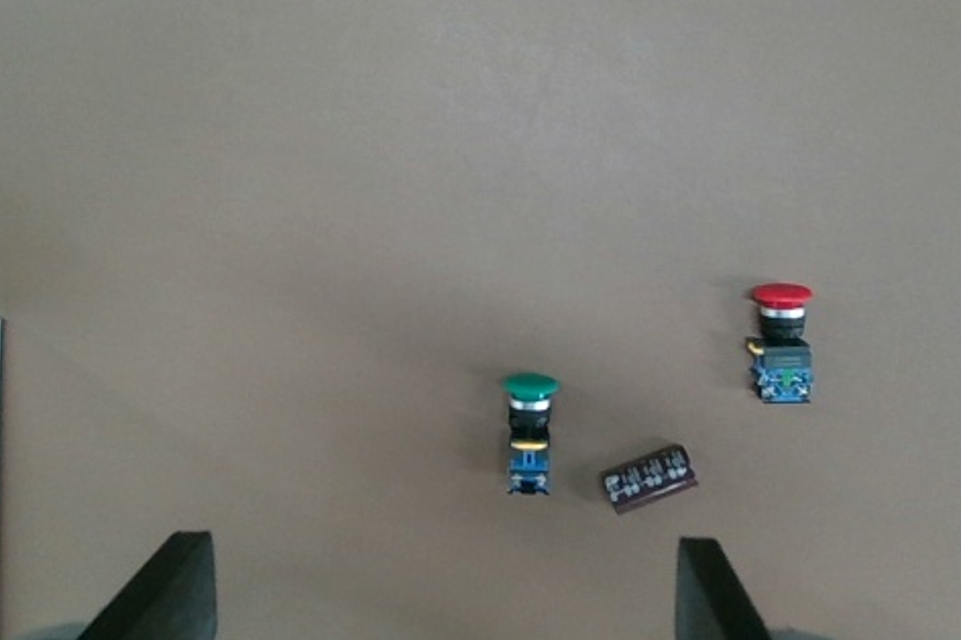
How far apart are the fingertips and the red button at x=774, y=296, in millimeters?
417
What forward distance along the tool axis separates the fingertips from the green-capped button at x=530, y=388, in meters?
0.373
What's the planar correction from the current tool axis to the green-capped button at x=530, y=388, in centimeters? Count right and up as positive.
(3.1, -6.5)
